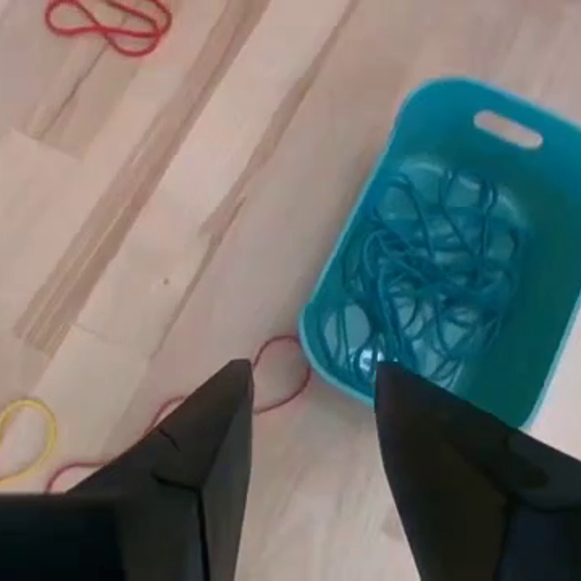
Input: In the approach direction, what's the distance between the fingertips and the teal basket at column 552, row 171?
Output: ~6.4 in
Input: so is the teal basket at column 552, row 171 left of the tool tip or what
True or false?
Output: false
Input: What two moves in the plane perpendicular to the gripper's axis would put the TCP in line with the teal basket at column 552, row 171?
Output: right 5.2 in and up 0.9 in
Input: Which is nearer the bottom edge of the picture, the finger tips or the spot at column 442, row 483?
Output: the spot at column 442, row 483
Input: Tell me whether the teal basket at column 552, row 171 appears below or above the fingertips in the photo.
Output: above
